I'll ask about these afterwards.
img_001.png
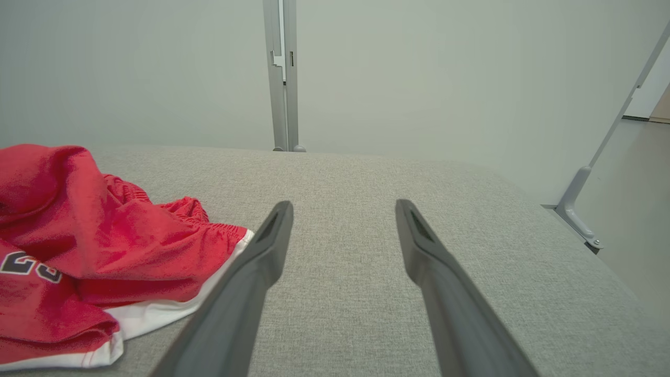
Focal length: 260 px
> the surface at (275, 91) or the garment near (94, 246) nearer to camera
the garment near (94, 246)
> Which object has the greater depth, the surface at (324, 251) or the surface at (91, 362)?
the surface at (324, 251)
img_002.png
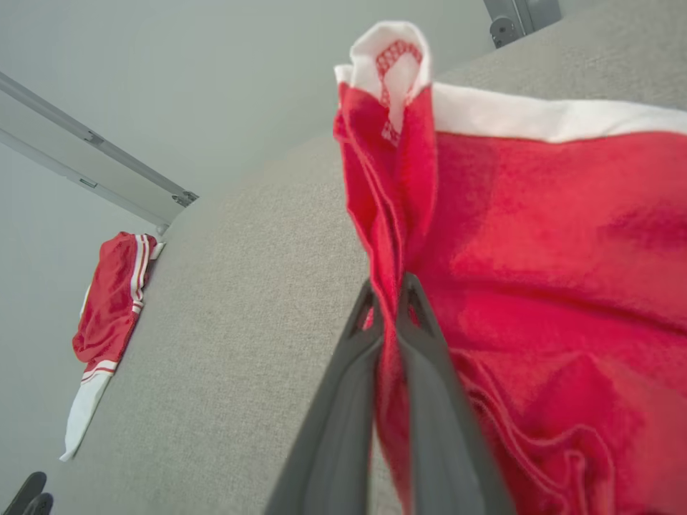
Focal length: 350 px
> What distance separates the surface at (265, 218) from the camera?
377 mm
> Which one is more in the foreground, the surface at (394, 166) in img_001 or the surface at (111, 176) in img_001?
the surface at (111, 176) in img_001
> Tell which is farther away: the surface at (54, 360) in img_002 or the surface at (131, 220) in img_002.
the surface at (131, 220) in img_002
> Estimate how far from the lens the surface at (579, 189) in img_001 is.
850 mm
